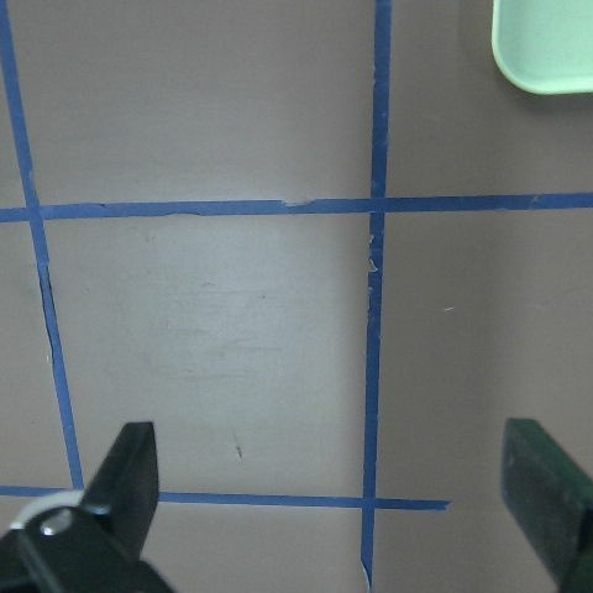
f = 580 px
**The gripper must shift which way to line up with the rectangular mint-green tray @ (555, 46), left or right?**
right

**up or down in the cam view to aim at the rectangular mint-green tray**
up

